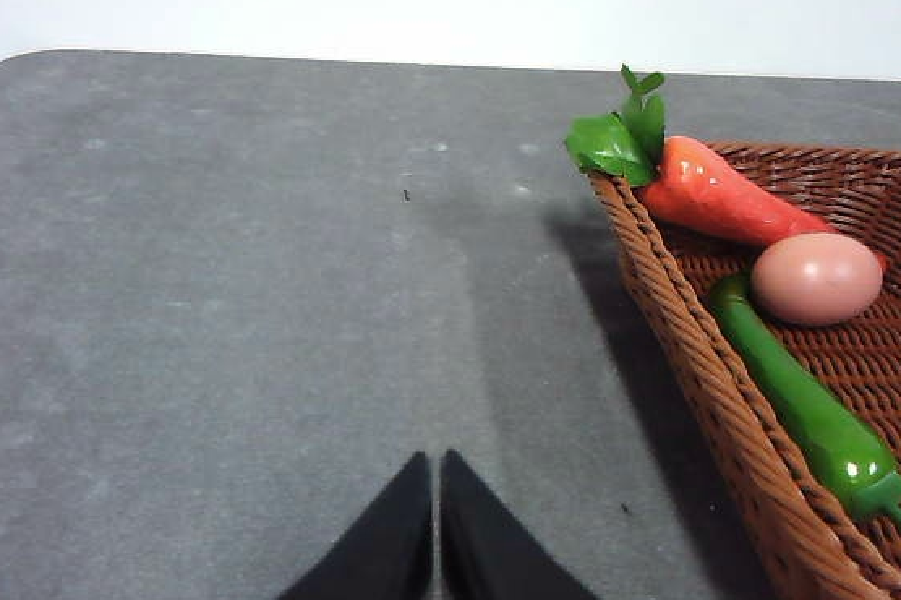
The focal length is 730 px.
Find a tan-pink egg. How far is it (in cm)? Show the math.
Location: (817, 276)
Opposite edges: (817, 232), (817, 325)
Apparent size = 325 - 232 = 93 px
True size ≈ 4.4 cm
Depth = focal length × true size / apparent size = 730 × 4.4 / 93 = 34.5 cm
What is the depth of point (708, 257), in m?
0.405
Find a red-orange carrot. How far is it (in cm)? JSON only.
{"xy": [734, 198], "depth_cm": 36.4}
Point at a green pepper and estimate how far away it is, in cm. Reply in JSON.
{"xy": [802, 411], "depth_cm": 26.0}
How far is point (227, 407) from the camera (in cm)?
30.3
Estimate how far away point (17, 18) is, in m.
0.669
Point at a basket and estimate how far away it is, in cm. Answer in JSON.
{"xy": [764, 458], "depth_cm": 21.0}
